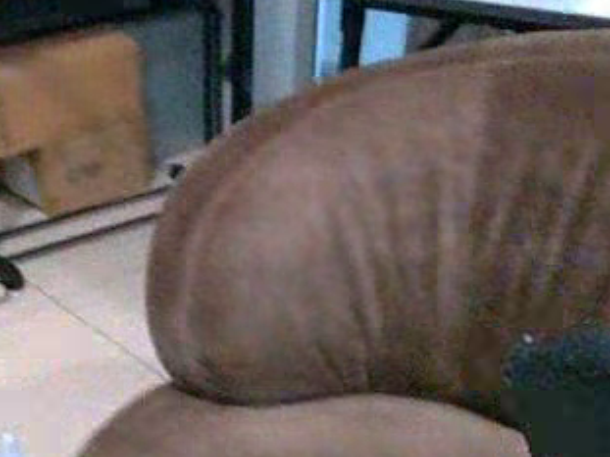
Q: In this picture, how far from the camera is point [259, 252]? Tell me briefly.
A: Its depth is about 79.5 cm.
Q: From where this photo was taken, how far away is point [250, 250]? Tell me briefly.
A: Its depth is about 79.2 cm.
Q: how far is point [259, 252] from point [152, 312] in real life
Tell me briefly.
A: roughly 13.4 cm
